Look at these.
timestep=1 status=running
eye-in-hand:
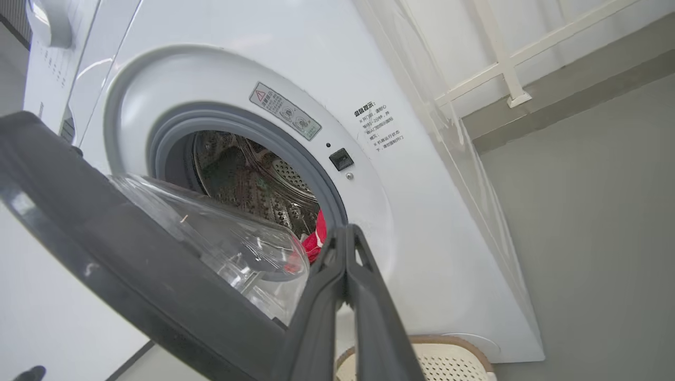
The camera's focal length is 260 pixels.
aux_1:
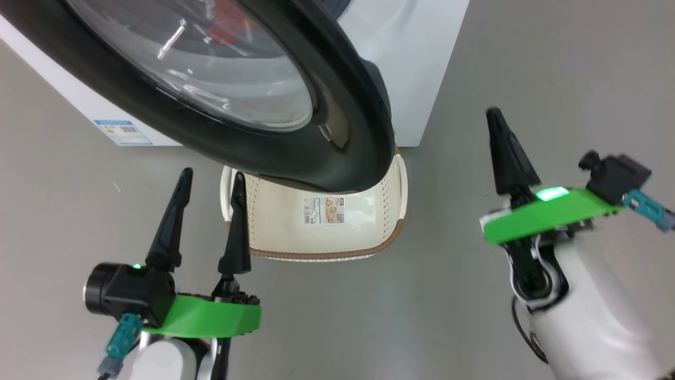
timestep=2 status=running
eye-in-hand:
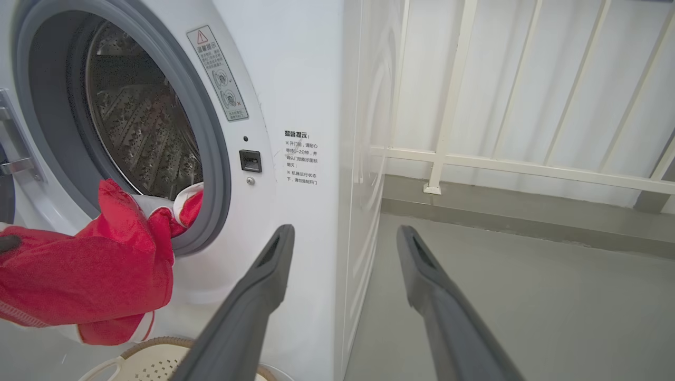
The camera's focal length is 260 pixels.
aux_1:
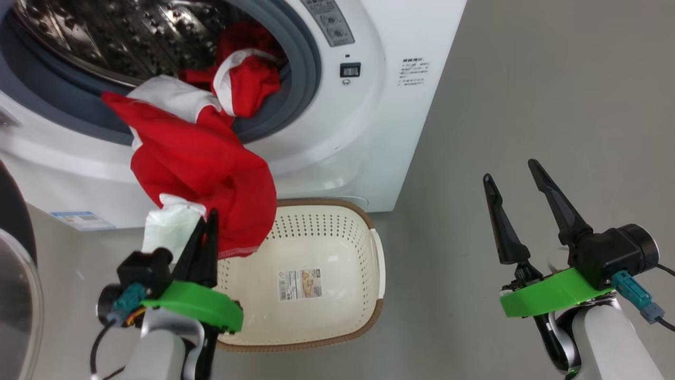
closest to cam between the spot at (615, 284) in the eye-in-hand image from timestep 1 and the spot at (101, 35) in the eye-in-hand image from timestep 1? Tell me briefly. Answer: Closer: the spot at (101, 35) in the eye-in-hand image from timestep 1
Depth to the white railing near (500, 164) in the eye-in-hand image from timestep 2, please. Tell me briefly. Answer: 105.8cm.
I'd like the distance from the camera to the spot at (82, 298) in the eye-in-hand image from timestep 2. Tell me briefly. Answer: Close to 22.9cm.
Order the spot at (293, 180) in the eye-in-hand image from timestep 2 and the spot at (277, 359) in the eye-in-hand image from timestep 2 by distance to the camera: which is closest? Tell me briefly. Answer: I'd say the spot at (293, 180) in the eye-in-hand image from timestep 2.
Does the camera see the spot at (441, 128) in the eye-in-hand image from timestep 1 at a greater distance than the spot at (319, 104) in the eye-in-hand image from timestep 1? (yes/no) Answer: yes
